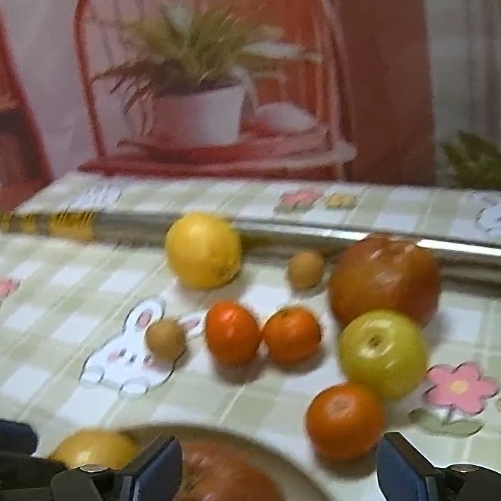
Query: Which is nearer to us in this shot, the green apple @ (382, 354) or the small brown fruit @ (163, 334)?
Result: The green apple
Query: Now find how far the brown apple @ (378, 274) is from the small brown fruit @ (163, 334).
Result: 13.6 cm
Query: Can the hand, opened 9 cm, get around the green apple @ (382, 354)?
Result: Yes
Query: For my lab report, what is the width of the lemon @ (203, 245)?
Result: 5.5 cm
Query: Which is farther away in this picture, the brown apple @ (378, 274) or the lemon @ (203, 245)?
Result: The lemon
